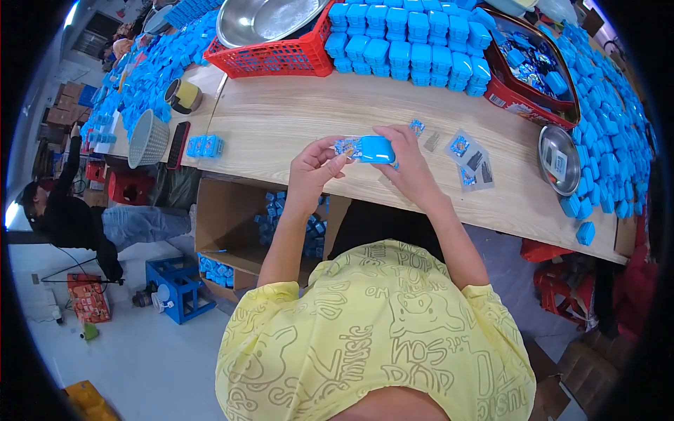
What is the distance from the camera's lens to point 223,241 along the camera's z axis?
1.011 meters

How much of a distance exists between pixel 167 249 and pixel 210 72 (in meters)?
1.530

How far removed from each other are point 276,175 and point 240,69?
0.368 meters

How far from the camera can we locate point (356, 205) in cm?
54.8

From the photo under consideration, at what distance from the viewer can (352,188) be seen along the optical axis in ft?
1.428

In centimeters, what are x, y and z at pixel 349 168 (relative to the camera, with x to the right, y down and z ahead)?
(2.7, -8.2, 43.3)

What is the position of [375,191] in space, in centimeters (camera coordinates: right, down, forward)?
(7.9, -3.5, 42.9)

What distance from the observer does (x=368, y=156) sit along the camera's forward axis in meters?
0.323

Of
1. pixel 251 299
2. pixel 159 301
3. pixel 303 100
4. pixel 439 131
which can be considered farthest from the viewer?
pixel 159 301

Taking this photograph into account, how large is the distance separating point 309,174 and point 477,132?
366mm

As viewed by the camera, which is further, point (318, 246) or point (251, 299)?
point (318, 246)

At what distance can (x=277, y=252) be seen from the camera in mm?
356

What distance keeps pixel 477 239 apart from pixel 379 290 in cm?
104.9

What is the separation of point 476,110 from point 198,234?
3.634 ft

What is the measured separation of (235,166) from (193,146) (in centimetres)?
16.9

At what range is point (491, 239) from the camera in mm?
999

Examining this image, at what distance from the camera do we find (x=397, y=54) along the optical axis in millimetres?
332

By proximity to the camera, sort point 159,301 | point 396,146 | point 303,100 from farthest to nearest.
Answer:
point 159,301, point 303,100, point 396,146

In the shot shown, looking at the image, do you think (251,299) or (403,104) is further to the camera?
(403,104)

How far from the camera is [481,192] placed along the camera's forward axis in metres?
0.370

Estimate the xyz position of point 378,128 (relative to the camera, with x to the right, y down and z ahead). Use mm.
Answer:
(62, -117, 294)

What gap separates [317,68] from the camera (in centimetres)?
44.0

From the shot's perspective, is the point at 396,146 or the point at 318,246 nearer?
the point at 396,146
